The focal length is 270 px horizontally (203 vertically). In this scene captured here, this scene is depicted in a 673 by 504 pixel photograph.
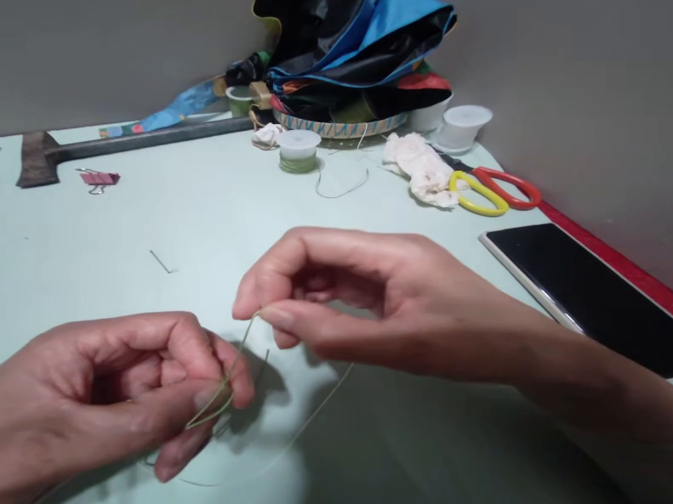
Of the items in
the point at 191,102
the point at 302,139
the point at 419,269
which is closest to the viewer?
the point at 419,269

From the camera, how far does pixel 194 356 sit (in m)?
0.10

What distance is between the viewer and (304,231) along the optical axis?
0.10 meters

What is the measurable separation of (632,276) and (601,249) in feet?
0.12

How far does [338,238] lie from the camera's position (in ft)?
0.33

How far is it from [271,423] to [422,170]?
32.8 cm

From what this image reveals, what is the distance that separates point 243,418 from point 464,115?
0.44 metres

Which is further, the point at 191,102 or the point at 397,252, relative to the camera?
the point at 191,102

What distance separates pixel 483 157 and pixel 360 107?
0.17 meters

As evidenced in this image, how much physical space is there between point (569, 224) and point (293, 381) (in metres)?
0.34

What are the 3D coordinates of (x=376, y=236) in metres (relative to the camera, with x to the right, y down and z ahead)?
(0.014, -0.007, 0.101)

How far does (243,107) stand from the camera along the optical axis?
35.9 cm

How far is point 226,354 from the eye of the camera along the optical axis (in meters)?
0.12

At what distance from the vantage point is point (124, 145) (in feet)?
0.99

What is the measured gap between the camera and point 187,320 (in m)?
0.11

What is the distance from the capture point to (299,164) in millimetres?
306

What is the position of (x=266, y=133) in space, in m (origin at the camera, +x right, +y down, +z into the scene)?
(-0.089, -0.198, 0.332)

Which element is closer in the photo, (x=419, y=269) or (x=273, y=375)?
(x=419, y=269)

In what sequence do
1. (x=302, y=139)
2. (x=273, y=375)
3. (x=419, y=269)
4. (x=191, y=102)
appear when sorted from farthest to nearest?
(x=191, y=102)
(x=302, y=139)
(x=273, y=375)
(x=419, y=269)

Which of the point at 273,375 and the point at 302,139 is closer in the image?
the point at 273,375

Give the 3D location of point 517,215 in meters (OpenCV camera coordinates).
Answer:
(0.180, -0.049, 0.315)

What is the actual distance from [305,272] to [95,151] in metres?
0.38

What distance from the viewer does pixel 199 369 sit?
100 millimetres
